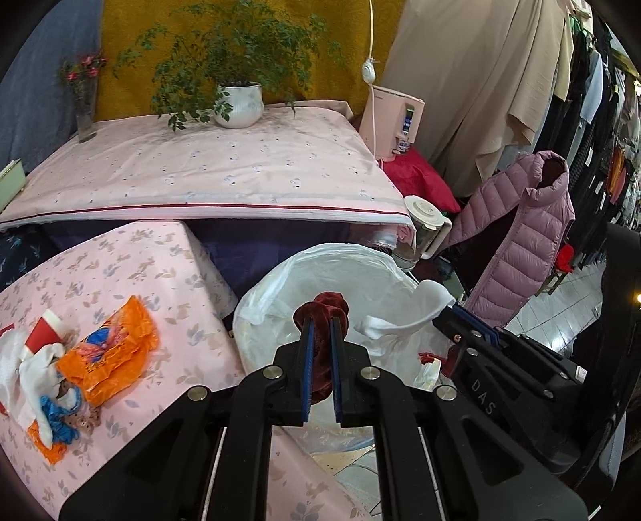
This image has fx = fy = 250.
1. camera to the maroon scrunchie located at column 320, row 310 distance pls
13.0 cm
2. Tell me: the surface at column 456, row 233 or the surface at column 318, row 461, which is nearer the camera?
The surface at column 318, row 461
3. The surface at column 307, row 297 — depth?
40.1 cm
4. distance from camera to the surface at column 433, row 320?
15.8 cm
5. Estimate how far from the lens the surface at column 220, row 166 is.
46.1 cm
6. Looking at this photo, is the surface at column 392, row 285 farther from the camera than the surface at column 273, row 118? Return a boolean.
False
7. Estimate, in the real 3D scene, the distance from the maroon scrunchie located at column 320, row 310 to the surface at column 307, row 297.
27.4 cm
